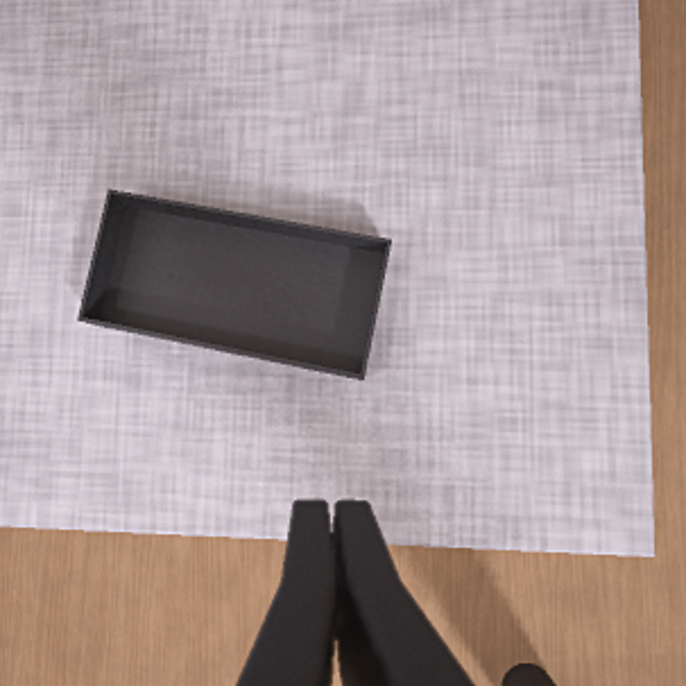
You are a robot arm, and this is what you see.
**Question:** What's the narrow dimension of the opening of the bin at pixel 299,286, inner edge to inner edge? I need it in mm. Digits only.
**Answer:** 78

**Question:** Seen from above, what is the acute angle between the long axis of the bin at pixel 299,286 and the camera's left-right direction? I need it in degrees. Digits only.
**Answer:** 11

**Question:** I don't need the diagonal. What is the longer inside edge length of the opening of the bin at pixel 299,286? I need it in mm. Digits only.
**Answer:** 171

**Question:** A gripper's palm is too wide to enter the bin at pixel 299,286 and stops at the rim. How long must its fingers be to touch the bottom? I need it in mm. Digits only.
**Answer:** 25

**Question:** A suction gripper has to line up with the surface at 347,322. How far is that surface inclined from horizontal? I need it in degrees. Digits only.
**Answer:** 0

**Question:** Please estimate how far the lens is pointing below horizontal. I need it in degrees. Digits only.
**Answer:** 85

